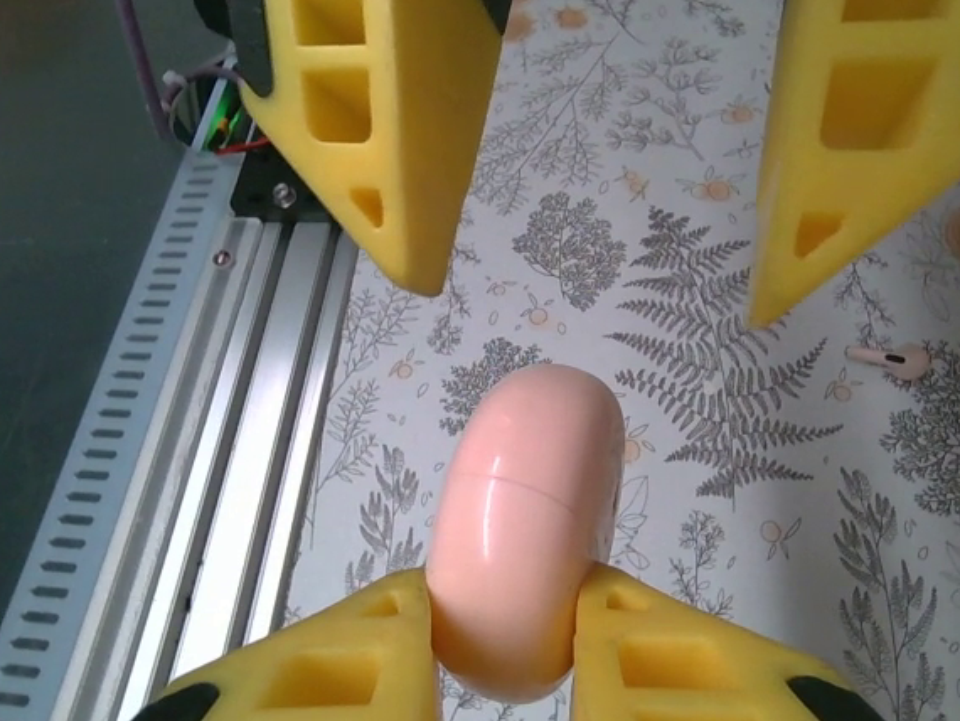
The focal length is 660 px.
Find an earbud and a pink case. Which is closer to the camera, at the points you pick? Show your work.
Earbud: at (908, 364), depth ≈ 29.0 cm
Pink case: at (529, 496), depth ≈ 8.0 cm
Compare the depths: 8.0 < 29.0
Answer: pink case
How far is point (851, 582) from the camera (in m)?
0.259
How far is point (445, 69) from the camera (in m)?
0.100
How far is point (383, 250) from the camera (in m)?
0.099
